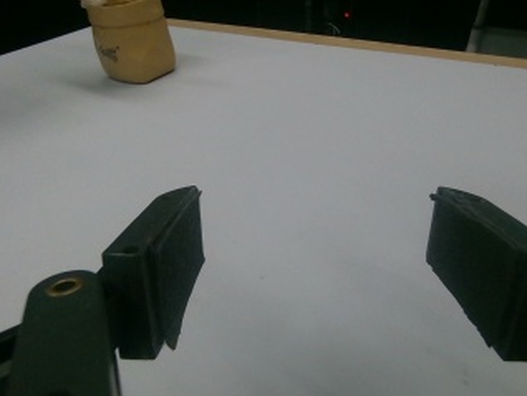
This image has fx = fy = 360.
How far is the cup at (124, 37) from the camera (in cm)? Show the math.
True size ≈ 7.8 cm
Opposite edges: (94, 46), (166, 26)
Apparent size = √((166 − 94)² + (46 − 26)²) = 75 px
Distance = focal length × true size / apparent size = 360 × 7.8 / 75 = 37.4 cm
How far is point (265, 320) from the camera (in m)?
0.156
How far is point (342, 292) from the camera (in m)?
0.164
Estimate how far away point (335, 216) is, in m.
0.204
